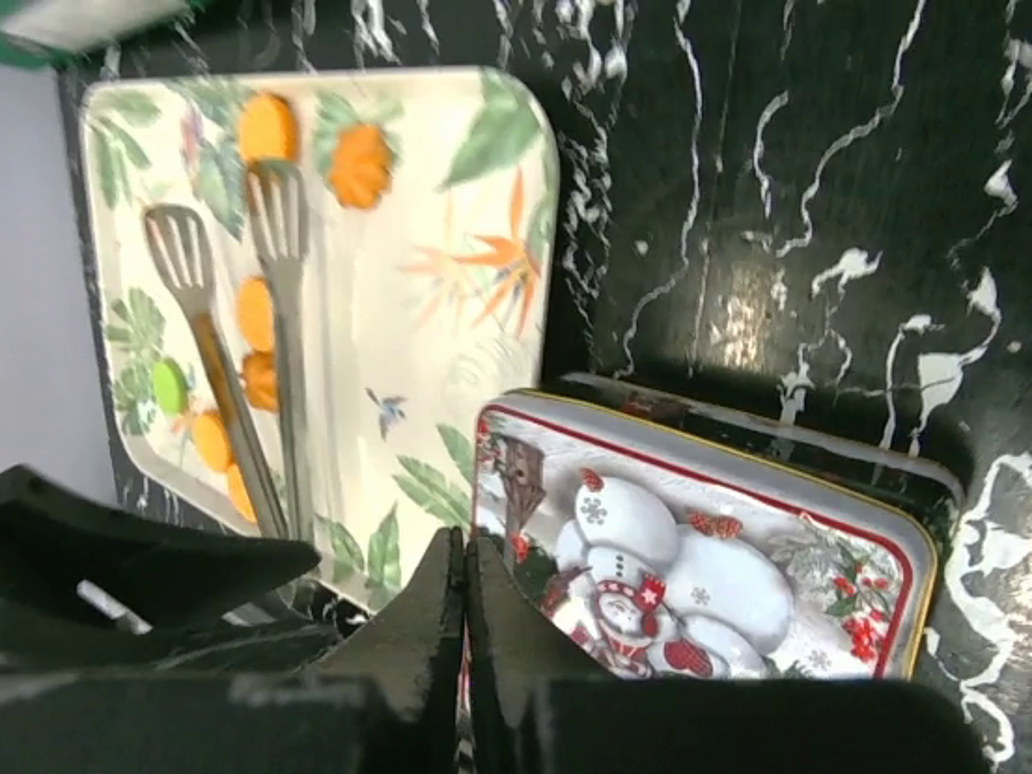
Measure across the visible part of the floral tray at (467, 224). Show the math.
Physical span ≈ 30.7 cm
Edges: (317, 75), (336, 590)
Apparent span = √((336 - 317)² + (590 - 75)²) = 515 px
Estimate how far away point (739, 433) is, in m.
0.27
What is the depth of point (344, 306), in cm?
42.3
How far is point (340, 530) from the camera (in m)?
0.48
